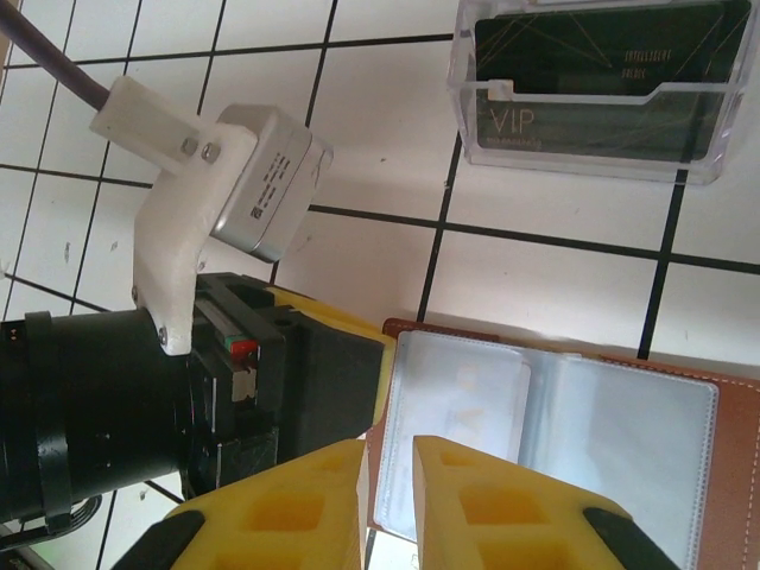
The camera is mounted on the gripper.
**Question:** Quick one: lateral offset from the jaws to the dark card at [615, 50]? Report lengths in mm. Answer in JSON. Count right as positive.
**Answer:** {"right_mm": 84}

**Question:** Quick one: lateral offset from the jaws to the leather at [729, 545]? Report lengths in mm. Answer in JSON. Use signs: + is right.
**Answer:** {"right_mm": 124}

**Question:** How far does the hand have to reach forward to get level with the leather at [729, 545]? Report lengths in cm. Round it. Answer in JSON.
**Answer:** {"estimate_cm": 4}

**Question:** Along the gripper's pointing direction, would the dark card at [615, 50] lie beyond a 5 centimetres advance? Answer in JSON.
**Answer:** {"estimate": true}

